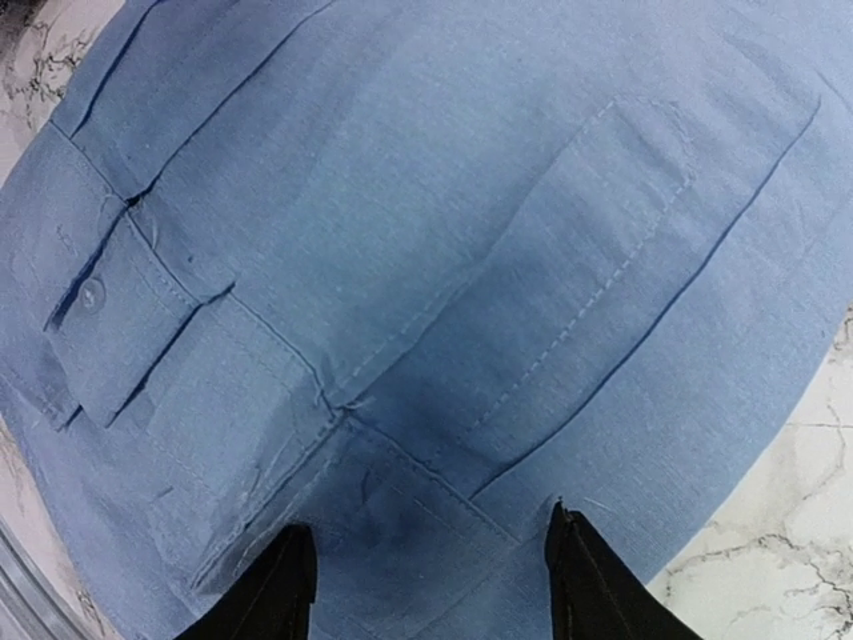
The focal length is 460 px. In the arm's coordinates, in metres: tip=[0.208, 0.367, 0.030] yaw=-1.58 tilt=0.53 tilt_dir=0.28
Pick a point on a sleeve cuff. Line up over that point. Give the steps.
Sleeve cuff: pixel (127, 315)
Spot straight below the gripper: (429, 527)
Gap right in the picture ≈ -0.091 m
Gap up in the picture ≈ 0.055 m
Picture right, in the arm's axes = (cos(yaw), sin(yaw)) = (cos(-1.58), sin(-1.58)) = (-0.009, -1.000)
Picture up, in the arm's axes = (-sin(yaw), cos(yaw)) = (1.000, -0.009)
Move = gap right × picture right + gap up × picture up = -0.091 × (-0.009, -1.000) + 0.055 × (1.000, -0.009) = (0.056, 0.091) m
Target = tip + move = (0.208, 0.367) + (0.056, 0.091) = (0.264, 0.458) m
Length of the move = √(0.056² + 0.091²) = 0.107 m
Lined up before the move (within 0.02 m)? 0.107 ≥ 0.02, so no
